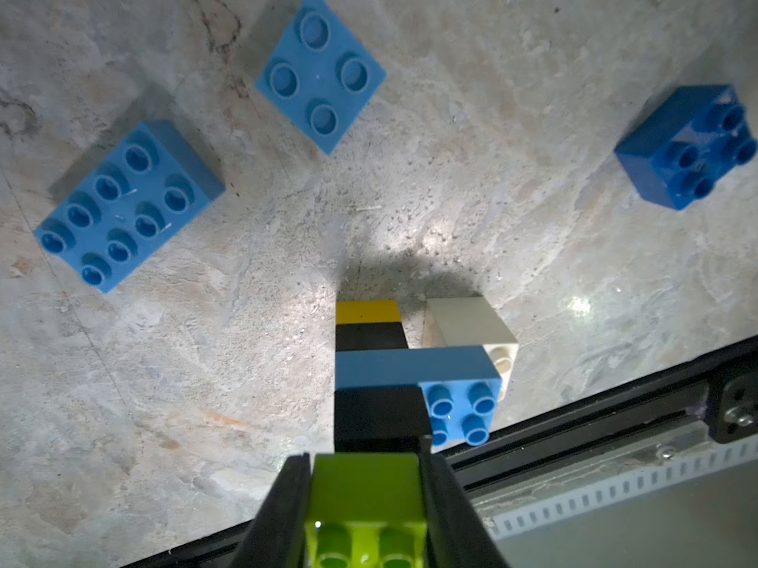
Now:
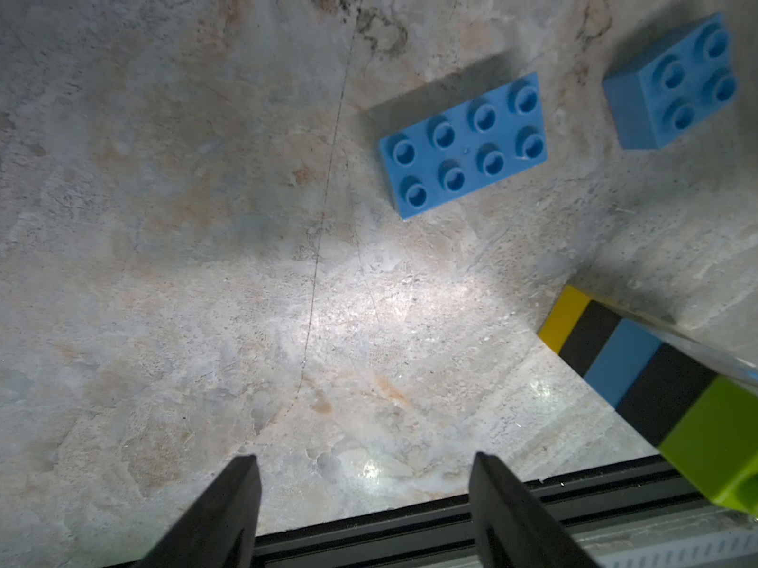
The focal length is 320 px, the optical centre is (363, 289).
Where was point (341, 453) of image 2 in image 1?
[211, 475]
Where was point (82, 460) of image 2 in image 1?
[1, 518]
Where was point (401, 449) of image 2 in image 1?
[265, 462]
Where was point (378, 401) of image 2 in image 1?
[218, 429]
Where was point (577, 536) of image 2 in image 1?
[478, 499]
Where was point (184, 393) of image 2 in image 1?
[45, 457]
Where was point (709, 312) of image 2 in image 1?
[519, 281]
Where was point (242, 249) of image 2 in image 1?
[13, 340]
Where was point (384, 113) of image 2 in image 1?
[60, 189]
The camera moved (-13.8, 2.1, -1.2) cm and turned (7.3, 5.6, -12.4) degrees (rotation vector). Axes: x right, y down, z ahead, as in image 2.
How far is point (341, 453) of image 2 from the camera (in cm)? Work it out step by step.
In image 1: (211, 475)
Lens distortion: small, but non-square pixels can throw off triangulation
Estimated depth ≈ 20.6 cm
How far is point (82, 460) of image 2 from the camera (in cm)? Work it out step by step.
In image 1: (1, 518)
Lens distortion: small, but non-square pixels can throw off triangulation
Estimated depth ≈ 19.4 cm
